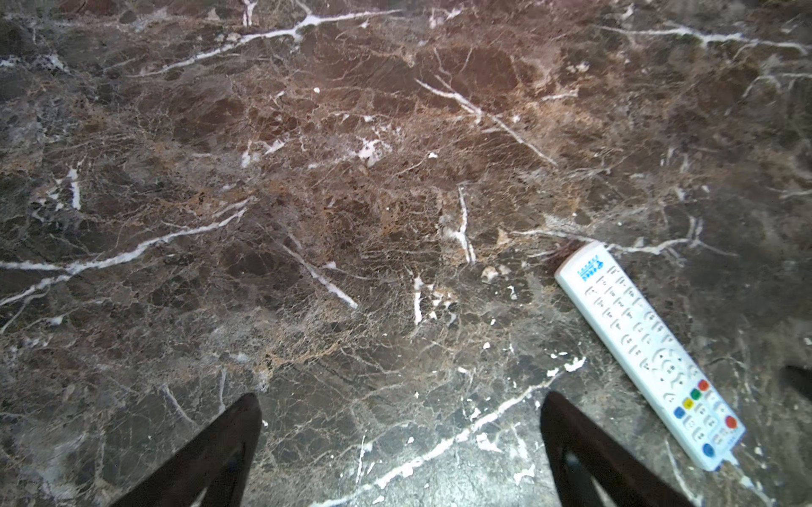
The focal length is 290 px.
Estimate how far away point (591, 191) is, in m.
0.290
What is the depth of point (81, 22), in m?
0.296
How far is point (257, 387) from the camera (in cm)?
22.9
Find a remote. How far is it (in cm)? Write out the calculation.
Location: (669, 379)
Edge pixels: (627, 374), (675, 338)
Apparent size = sqrt((675 - 627)^2 + (374 - 338)^2) = 60 px
True size ≈ 5.1 cm
Distance = focal length * true size / apparent size = 290 * 5.1 / 60 = 24.6 cm
